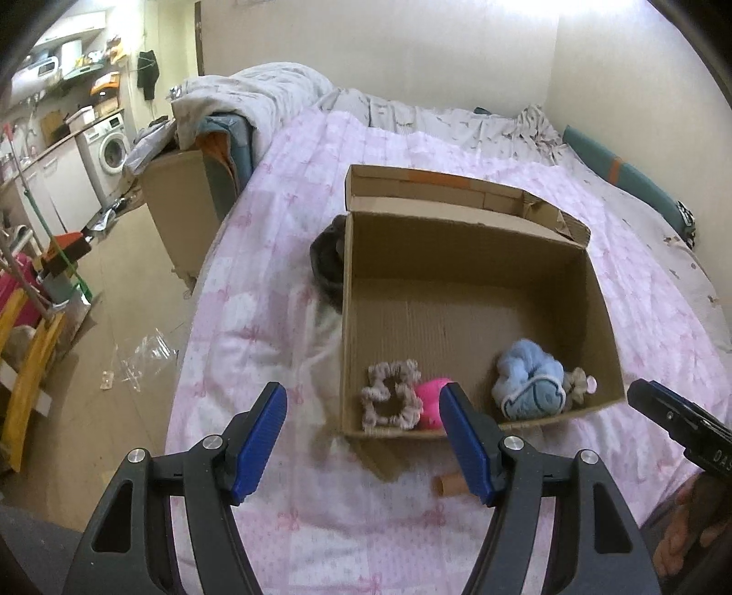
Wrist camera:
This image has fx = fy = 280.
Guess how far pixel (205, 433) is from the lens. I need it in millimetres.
About 230 millimetres.
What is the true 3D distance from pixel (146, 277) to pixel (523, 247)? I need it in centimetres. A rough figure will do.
About 143 centimetres.
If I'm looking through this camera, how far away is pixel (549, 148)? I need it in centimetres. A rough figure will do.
About 103 centimetres.
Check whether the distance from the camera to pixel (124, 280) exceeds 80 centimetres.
Yep.
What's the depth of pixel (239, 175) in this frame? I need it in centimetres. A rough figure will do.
About 42 centimetres.
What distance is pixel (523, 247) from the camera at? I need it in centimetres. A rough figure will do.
About 26 centimetres.
